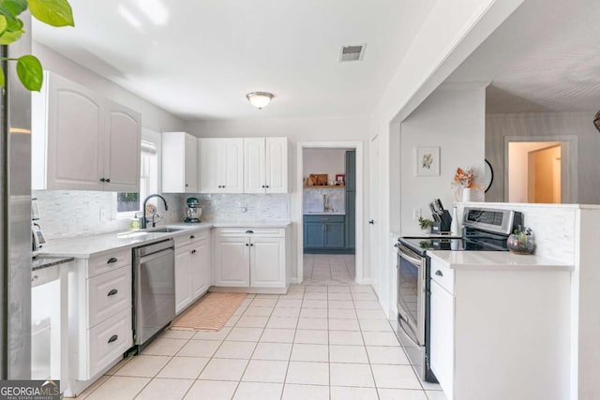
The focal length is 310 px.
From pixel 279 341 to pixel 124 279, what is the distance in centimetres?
136

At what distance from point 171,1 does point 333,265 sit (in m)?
4.75

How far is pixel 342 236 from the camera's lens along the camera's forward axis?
22.4 feet

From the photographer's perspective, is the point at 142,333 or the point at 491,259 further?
the point at 142,333

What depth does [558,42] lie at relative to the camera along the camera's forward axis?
222 centimetres

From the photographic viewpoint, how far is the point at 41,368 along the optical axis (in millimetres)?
1783

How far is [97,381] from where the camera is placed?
2113mm

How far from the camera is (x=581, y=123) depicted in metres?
4.00

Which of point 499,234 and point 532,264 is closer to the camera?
point 532,264

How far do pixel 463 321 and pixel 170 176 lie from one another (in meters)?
3.55

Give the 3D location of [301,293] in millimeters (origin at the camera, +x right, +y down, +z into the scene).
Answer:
(19, 1235, 4039)

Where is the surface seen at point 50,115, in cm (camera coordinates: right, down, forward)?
(-159, -54, 196)

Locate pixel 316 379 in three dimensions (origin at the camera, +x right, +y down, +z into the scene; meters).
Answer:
(0.11, 1.24, 2.12)

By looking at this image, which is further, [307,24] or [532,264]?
[307,24]

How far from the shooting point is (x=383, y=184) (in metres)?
3.39

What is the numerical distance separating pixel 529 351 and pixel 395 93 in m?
2.22

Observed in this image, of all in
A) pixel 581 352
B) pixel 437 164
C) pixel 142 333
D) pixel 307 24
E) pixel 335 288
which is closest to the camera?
pixel 581 352

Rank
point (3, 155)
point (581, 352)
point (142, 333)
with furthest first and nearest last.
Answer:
1. point (142, 333)
2. point (581, 352)
3. point (3, 155)

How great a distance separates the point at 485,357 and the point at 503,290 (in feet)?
1.22

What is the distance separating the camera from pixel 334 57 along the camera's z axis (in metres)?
2.55

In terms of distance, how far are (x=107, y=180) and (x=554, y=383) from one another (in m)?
3.20

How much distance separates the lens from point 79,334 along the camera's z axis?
1973 millimetres

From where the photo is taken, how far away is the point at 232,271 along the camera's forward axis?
13.1 ft
